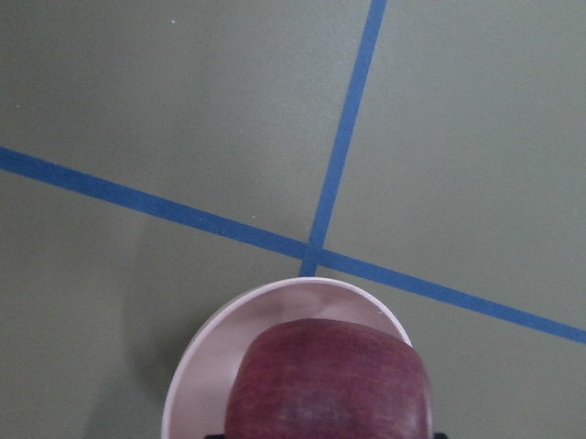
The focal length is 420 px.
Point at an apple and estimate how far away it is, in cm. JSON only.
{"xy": [322, 379], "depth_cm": 15.5}
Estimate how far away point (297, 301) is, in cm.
22.3
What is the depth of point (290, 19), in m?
0.242
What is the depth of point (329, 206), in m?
0.251
